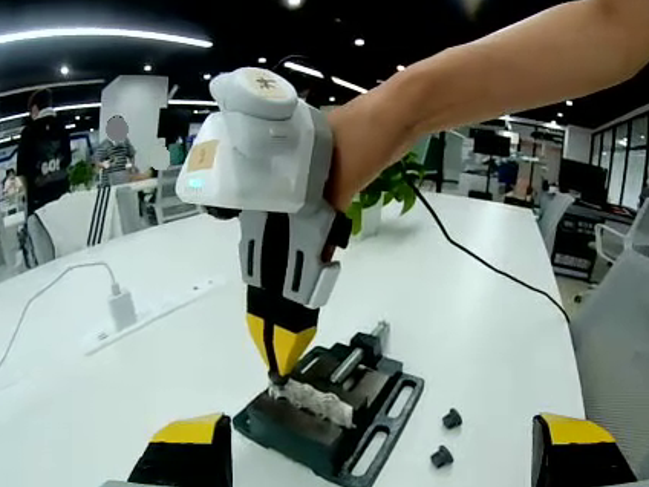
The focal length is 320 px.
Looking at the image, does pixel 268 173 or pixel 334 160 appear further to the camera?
pixel 334 160

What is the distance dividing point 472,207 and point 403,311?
118.5 centimetres

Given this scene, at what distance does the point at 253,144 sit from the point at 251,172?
1.6cm

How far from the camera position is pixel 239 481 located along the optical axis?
0.196 m

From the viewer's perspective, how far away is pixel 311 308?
8.24 inches

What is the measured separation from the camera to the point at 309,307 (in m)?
0.204

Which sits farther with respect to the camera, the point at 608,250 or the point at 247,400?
the point at 608,250

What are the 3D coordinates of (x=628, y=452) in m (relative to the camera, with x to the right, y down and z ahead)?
(0.269, 0.184, 0.144)

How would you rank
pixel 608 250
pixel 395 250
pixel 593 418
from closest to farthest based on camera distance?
pixel 593 418
pixel 395 250
pixel 608 250

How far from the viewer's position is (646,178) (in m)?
2.908

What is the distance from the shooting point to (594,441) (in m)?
0.058

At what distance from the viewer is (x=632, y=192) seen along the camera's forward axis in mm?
3276

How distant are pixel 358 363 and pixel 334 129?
22.3 centimetres

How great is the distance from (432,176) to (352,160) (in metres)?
2.080

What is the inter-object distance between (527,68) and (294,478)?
33.2 cm

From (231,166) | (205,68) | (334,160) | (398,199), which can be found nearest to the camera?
(231,166)

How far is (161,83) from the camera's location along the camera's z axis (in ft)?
16.517

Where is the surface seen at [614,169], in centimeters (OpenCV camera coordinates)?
(502.1, -156.0, 393.0)

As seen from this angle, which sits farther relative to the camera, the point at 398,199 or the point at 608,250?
the point at 608,250

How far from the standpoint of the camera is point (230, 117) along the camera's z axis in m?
0.136

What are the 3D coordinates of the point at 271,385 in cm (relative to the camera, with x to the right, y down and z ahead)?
(-4.6, 11.3, 24.3)

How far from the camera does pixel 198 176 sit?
6.03 inches

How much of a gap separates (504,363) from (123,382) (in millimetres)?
462
